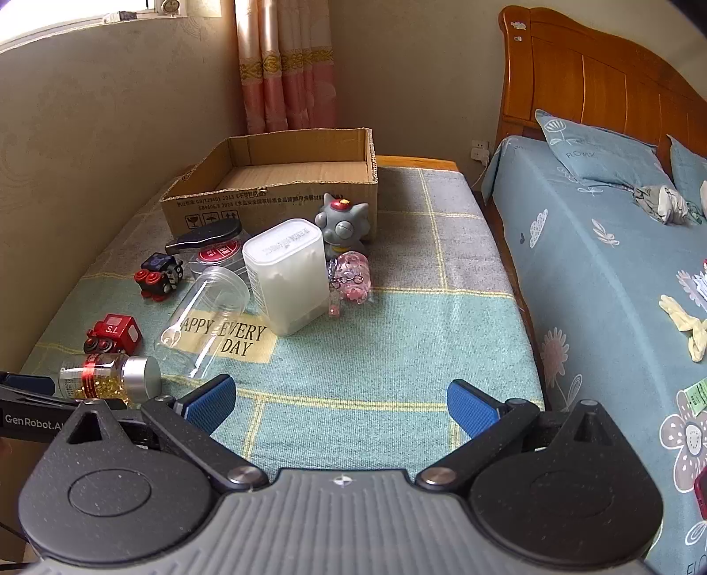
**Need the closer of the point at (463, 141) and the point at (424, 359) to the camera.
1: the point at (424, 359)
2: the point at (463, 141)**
1

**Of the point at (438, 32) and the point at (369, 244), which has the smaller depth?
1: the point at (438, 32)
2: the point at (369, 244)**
2

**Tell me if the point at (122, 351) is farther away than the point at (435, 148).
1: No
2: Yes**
1

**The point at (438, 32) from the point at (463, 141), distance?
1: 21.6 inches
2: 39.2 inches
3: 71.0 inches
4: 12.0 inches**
1

